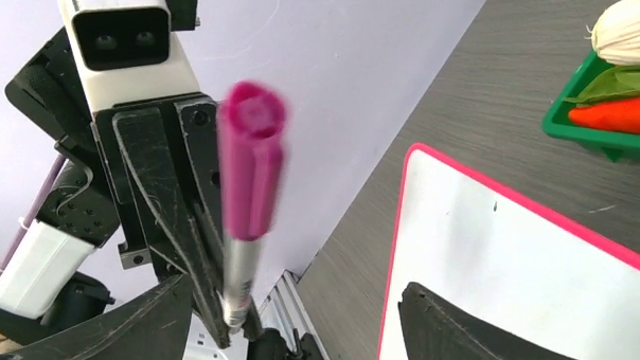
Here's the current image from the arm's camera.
Input: From the wrist camera, does the orange carrot show up left or right of the gripper?
Output: Right.
Input: L/R offset to the purple marker from the tips in metres?
Output: 0.005 m left.
Input: Estimate the camera's range to the orange carrot. I need it in metres.
Output: About 0.357 m.
